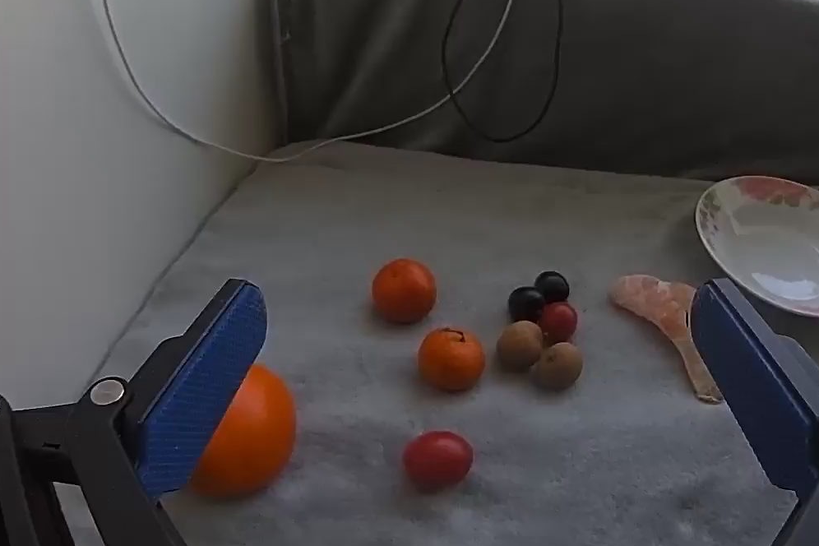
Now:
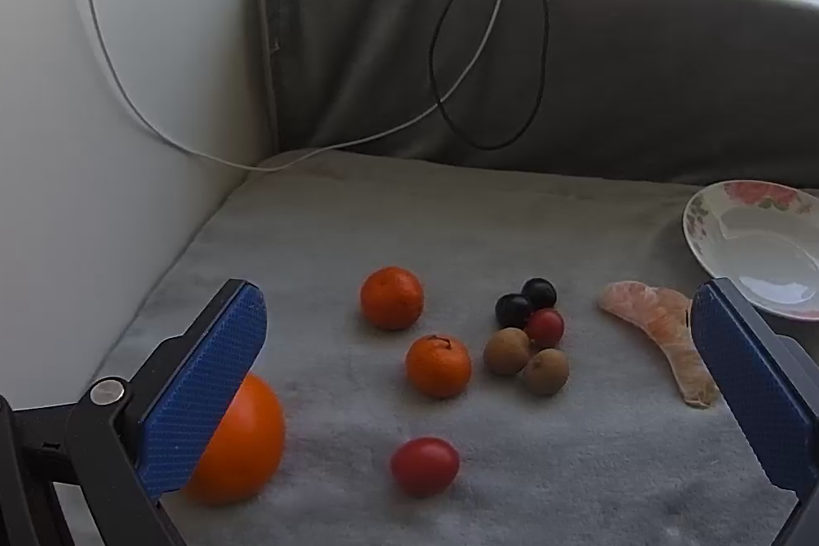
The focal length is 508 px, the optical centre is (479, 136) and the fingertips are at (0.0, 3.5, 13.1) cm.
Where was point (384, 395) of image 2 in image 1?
[395, 388]
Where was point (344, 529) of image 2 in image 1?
[352, 524]
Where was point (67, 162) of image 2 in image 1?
[73, 149]
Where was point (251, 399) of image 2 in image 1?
[261, 391]
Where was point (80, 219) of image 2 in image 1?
[87, 208]
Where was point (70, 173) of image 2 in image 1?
[76, 161]
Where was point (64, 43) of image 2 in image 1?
[72, 27]
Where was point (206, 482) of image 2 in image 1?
[212, 476]
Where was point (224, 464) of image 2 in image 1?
[231, 458]
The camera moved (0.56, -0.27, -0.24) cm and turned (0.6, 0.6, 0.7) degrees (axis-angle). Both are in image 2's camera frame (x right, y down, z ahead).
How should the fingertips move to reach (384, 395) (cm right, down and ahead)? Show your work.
Match in image 1: (395, 388)
Lens distortion: too large to triangulate
Depth by eye ≈ 25.1 cm
Right of the camera ≈ -5.3 cm
Down from the camera ≈ 14.4 cm
Offset = (right, down, depth) − fingertips = (-5.3, 14.4, 25.1) − (0.0, 3.5, 13.1) = (-5.3, 10.9, 12.0) cm
Between the fingers? no
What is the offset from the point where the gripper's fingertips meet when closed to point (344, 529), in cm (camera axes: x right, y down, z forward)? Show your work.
Match in image 1: (352, 524)
Lens distortion: too large to triangulate
Depth by eye ≈ 17.4 cm
Right of the camera ≈ -6.2 cm
Down from the camera ≈ 18.0 cm
Offset = (right, down, depth) − fingertips = (-6.2, 18.0, 17.4) − (0.0, 3.5, 13.1) = (-6.2, 14.5, 4.3) cm
Between the fingers? no
